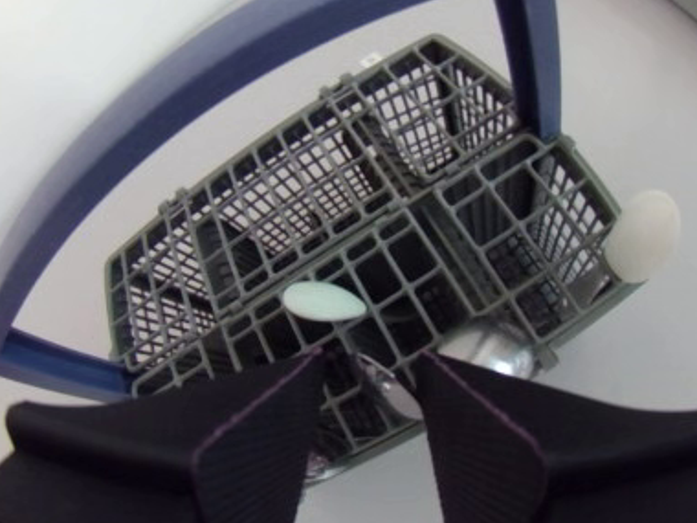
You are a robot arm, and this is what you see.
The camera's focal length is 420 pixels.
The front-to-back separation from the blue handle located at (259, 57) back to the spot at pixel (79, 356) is 7.1 cm.
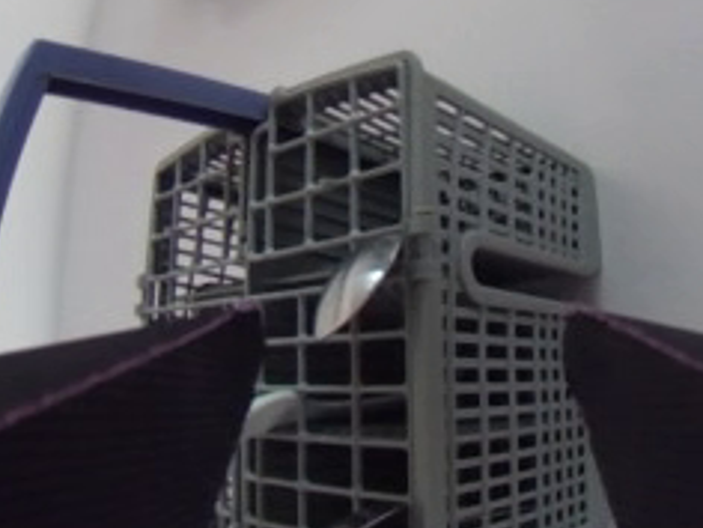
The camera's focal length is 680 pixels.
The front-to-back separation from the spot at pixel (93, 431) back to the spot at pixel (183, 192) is 18.9 cm.
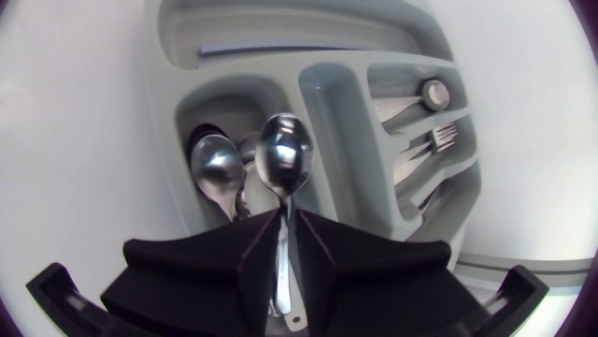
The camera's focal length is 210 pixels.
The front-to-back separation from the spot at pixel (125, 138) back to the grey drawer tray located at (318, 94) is 4.4 cm.
